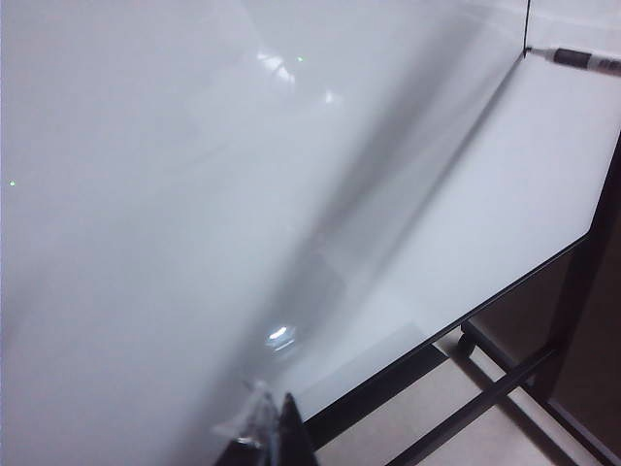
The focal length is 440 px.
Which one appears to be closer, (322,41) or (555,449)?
(322,41)

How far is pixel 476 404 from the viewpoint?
96.1 cm

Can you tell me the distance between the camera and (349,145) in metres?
0.34

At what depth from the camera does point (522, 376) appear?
100.1cm

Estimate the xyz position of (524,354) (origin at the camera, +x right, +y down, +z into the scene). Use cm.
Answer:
(54.2, 31.8, 116.7)

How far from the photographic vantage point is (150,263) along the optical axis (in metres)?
0.30

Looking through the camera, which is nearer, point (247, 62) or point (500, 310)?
point (247, 62)

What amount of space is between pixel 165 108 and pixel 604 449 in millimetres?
1205

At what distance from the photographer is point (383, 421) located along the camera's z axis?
1214 mm

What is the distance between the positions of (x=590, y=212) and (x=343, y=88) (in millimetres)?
519

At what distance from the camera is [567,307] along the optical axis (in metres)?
0.90

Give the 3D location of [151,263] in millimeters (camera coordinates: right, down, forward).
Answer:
(-114, 20, 303)

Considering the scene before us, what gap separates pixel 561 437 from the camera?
109.6cm

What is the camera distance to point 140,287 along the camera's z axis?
0.31 metres

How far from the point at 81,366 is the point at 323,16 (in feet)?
0.97

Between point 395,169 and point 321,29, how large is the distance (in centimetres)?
14.4

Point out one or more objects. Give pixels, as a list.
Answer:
- marker pen (585, 60)
